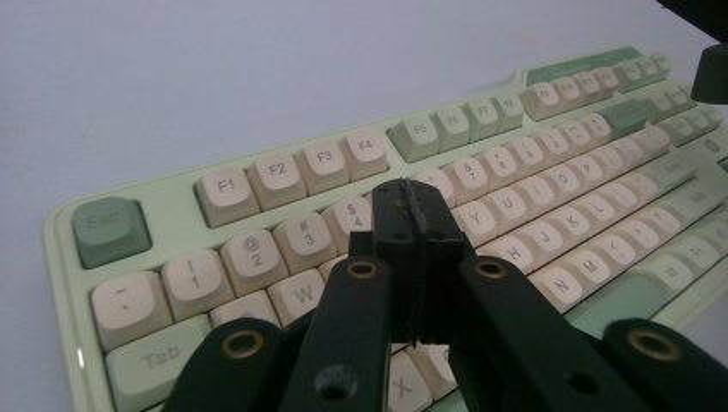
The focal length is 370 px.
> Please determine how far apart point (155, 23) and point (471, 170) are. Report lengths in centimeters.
around 21.6 centimeters
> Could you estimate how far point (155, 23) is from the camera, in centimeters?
around 23.2 centimeters
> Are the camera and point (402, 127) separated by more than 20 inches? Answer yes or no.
no
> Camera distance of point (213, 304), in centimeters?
around 11.2 centimeters
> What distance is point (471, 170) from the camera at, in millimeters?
around 158 millimeters
